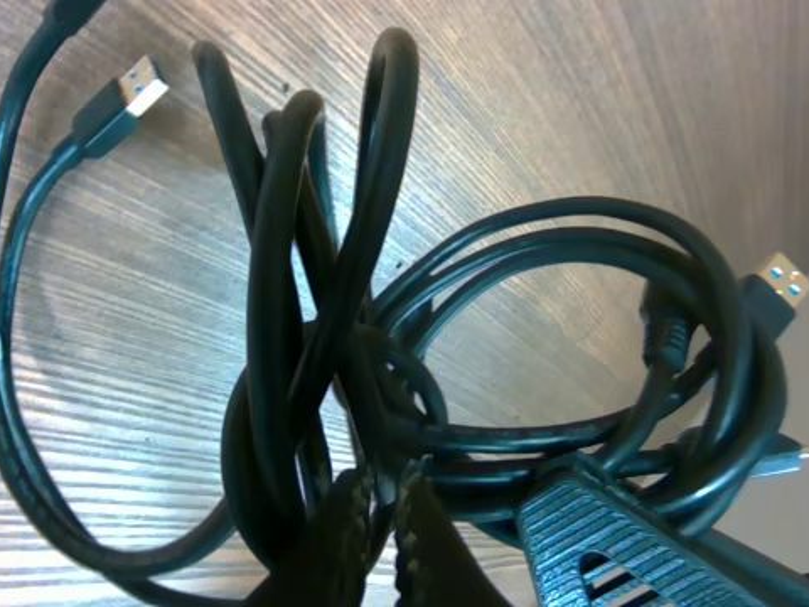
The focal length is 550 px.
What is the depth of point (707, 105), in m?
0.381
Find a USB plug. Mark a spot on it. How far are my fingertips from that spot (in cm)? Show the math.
Where the fingertips would meet: at (383, 498), depth: about 9.5 cm
USB plug: at (105, 120), depth: about 15.6 cm
Forward = object depth - fingertip depth = 15.6 - 9.5 = 6.1 cm
Right of the fingertips: about -8.0 cm
Down from the fingertips: about -8.7 cm
Total distance = sqrt(forward^2 + right^2 + down^2) = sqrt(6.1^2 + (-8.0)^2 + (-8.7)^2) = 13.3 cm
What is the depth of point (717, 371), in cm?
12.0
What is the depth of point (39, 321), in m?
0.195
